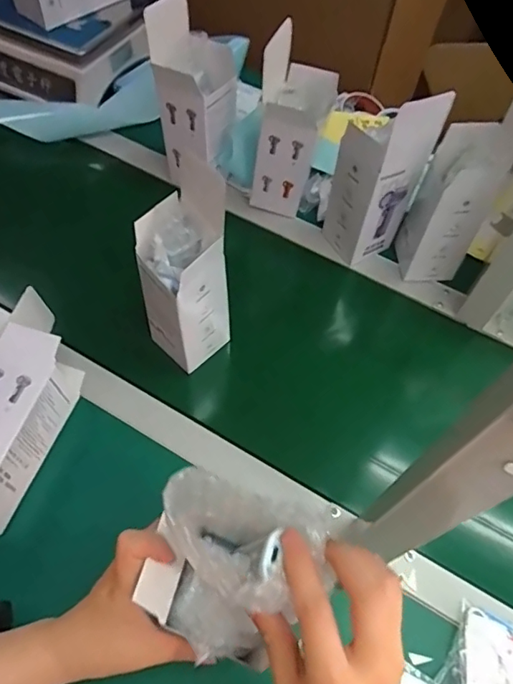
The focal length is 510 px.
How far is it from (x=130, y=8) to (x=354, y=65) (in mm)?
668

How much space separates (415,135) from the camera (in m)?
0.55

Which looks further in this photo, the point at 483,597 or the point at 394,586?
the point at 483,597

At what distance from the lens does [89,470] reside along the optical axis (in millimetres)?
583

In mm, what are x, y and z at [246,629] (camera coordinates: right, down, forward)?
(-6, 187, 332)

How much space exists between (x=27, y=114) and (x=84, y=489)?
586 mm

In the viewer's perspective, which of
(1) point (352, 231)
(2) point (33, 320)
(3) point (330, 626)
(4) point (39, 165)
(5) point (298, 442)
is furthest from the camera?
(4) point (39, 165)

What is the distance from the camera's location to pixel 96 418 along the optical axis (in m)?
0.60

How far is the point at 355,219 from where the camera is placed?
2.152ft

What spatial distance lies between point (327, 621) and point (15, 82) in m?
0.87

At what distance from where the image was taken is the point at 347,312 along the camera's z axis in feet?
2.54

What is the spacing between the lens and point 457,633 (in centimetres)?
48.4

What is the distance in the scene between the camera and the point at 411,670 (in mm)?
469

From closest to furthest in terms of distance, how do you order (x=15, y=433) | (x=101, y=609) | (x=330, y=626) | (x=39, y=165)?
(x=330, y=626) < (x=101, y=609) < (x=15, y=433) < (x=39, y=165)

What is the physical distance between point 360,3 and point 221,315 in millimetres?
1046

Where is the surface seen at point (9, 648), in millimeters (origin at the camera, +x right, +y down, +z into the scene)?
(-164, 204, 341)

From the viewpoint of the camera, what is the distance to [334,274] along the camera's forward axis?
77.6 centimetres

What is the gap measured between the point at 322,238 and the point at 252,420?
29.4 centimetres

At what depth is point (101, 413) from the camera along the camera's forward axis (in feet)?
1.97

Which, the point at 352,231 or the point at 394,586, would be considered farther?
the point at 352,231

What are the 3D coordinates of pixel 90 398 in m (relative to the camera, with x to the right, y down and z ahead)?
(-0.194, 0.066, 0.597)

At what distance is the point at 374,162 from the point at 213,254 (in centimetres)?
23.1

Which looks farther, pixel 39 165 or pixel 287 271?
pixel 39 165
